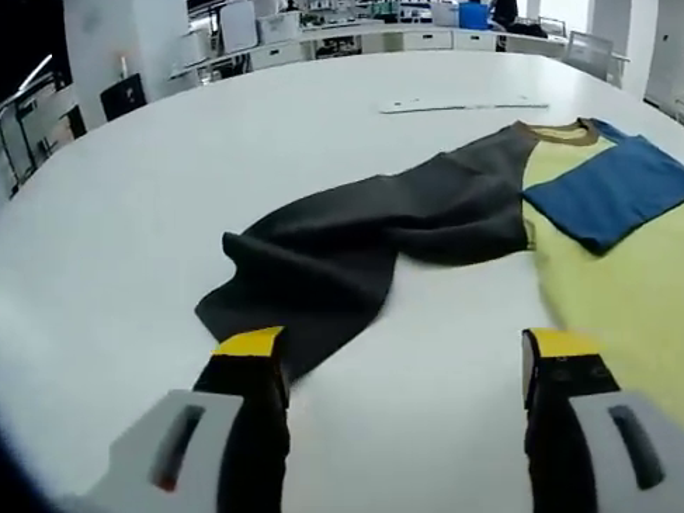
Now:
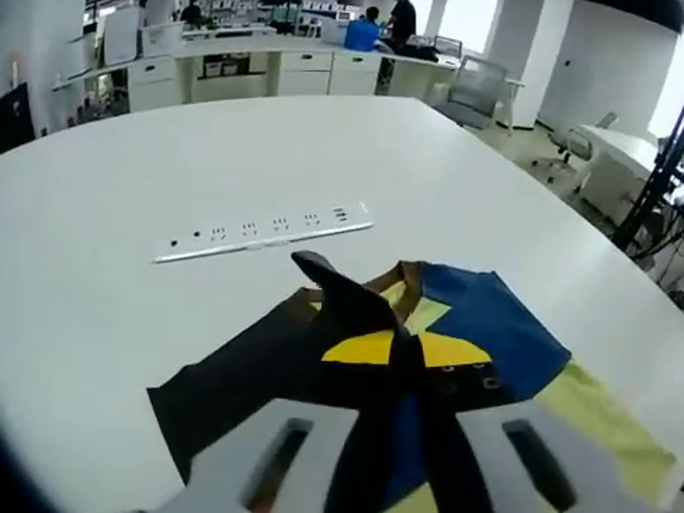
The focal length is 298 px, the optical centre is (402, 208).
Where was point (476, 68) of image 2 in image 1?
[584, 43]
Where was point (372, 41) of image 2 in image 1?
[485, 21]
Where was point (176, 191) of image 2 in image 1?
[379, 88]
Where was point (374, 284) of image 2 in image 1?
[563, 128]
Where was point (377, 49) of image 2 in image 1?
[490, 28]
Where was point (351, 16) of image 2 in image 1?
[454, 3]
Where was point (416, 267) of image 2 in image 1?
[591, 121]
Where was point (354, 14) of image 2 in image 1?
[456, 2]
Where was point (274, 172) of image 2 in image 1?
[460, 81]
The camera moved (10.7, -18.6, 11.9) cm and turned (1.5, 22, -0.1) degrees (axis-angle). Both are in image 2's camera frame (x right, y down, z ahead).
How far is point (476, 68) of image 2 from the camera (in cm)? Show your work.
Same point in image 1: (584, 43)
Lens distortion: too large to triangulate
Estimated depth ≈ 251.9 cm
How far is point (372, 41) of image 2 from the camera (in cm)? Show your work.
Same point in image 1: (485, 21)
Lens distortion: too large to triangulate
Estimated depth ≈ 217.3 cm
